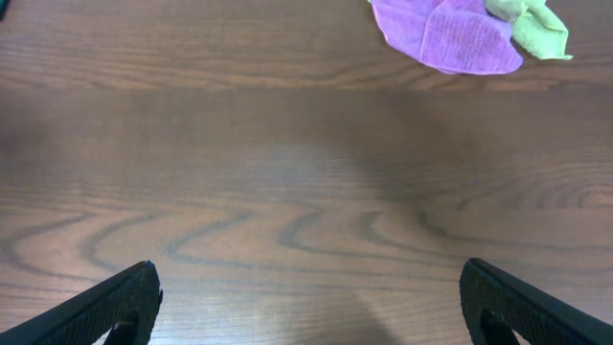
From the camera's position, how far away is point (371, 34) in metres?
0.48

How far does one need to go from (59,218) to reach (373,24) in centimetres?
51.4

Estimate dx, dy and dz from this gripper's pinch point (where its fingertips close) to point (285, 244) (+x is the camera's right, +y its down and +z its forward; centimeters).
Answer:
(-2.1, 5.4, 28.0)

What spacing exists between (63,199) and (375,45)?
1.574ft

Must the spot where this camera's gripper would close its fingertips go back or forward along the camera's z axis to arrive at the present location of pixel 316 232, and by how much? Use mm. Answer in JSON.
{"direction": "forward", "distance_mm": 286}

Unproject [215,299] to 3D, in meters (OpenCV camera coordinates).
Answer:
(-0.100, 0.146, 0.352)

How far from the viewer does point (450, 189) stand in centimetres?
40.4

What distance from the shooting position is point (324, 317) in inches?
13.74

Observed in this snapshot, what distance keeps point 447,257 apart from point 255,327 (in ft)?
0.79

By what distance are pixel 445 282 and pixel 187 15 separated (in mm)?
529

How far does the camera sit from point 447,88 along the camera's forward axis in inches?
17.94

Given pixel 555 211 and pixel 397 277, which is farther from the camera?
pixel 555 211

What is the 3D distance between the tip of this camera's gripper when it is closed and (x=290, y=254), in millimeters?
284

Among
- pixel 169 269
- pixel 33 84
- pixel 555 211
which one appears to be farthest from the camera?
pixel 33 84

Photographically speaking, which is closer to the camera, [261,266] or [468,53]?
[261,266]

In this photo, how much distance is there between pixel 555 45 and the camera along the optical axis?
476 mm

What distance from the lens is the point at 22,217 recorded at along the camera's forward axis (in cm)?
37.6

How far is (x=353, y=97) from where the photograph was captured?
0.45 meters

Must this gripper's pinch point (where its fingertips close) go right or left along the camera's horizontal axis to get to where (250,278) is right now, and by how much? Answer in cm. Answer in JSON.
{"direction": "left", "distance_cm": 6.2}

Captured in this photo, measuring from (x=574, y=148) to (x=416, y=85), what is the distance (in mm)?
234

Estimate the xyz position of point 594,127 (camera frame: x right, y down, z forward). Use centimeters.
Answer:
(41.7, -6.2, 44.2)

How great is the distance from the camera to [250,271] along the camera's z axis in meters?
0.36

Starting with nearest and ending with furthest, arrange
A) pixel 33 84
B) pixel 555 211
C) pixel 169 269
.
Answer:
pixel 169 269 → pixel 555 211 → pixel 33 84

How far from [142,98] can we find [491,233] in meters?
0.50

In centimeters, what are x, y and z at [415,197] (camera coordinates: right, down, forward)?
(14.3, 3.4, 39.9)

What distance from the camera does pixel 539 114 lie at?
447 mm
